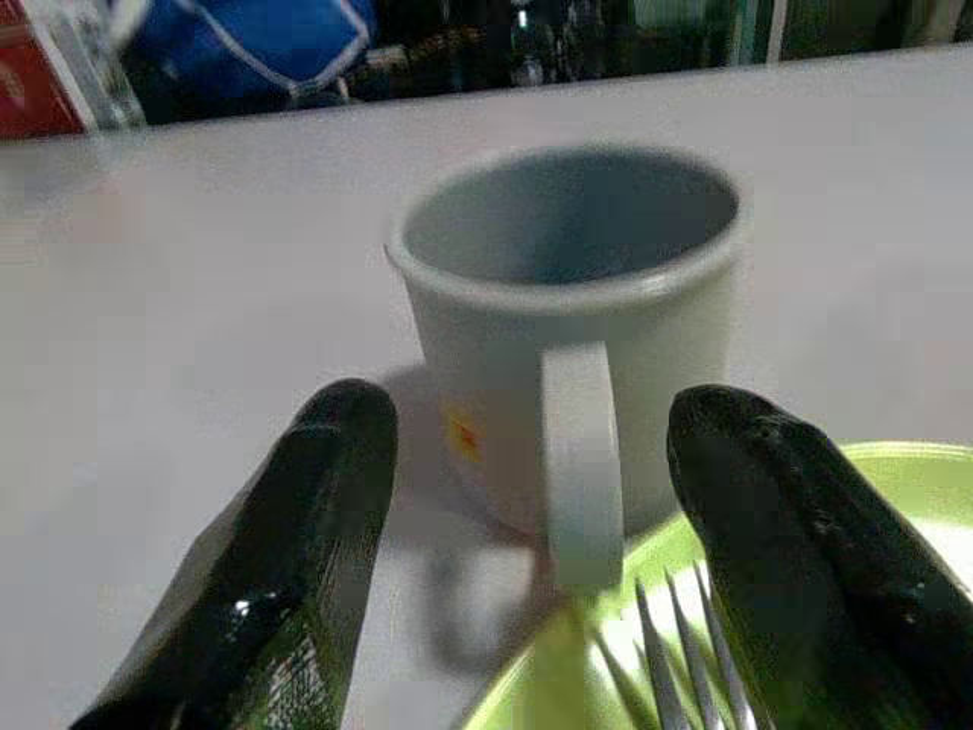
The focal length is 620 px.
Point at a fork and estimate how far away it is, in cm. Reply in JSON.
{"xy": [666, 691], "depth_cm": 11.9}
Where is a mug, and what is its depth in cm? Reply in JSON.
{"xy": [566, 236], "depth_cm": 18.4}
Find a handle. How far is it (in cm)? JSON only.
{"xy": [583, 467], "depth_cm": 10.4}
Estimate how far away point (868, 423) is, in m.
0.175
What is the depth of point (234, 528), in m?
0.063
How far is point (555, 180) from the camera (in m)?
0.175
